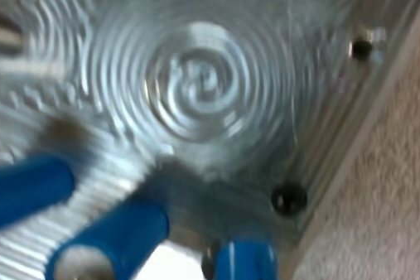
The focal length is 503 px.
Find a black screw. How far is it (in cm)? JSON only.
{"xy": [289, 199], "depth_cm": 14.7}
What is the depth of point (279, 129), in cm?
14.3
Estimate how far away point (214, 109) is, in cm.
14.4
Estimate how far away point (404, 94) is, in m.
0.19
